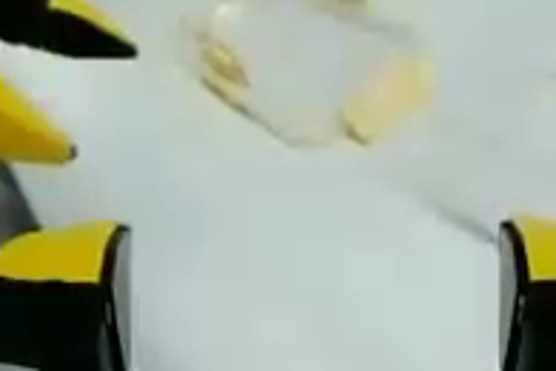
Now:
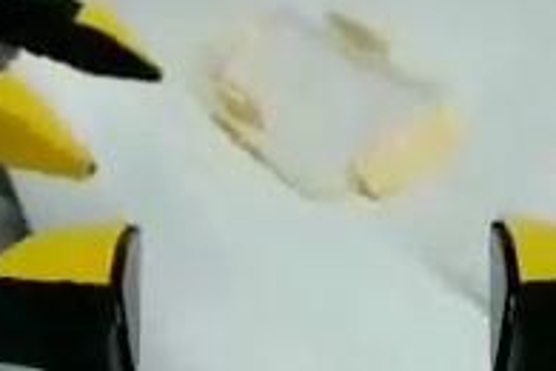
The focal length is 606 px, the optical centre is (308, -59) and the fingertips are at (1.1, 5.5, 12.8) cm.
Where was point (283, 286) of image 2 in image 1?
[276, 235]
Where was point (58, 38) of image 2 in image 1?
[34, 26]
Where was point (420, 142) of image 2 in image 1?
[404, 86]
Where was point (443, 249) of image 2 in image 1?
[435, 185]
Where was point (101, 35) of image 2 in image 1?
[77, 20]
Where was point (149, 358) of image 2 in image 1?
[140, 347]
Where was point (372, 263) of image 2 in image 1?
[360, 207]
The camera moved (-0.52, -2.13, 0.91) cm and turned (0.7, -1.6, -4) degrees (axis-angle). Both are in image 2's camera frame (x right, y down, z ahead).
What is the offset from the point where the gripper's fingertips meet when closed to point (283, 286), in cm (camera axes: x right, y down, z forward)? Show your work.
Same point in image 1: (276, 235)
Lens distortion: too large to triangulate
Depth by eye ~ 24.8 cm
Right of the camera ~ -1.1 cm
Down from the camera ~ 16.0 cm
Offset = (right, down, depth) - fingertips = (-1.1, 16.0, 24.8) - (1.1, 5.5, 12.8) = (-2.2, 10.5, 12.0) cm
Between the fingers? no
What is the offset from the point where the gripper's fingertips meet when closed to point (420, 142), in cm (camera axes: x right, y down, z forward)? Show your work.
Same point in image 1: (404, 86)
Lens distortion: too large to triangulate
Depth by eye ~ 32.3 cm
Right of the camera ~ 6.3 cm
Down from the camera ~ 11.3 cm
Offset = (right, down, depth) - fingertips = (6.3, 11.3, 32.3) - (1.1, 5.5, 12.8) = (5.2, 5.8, 19.5) cm
Between the fingers? no
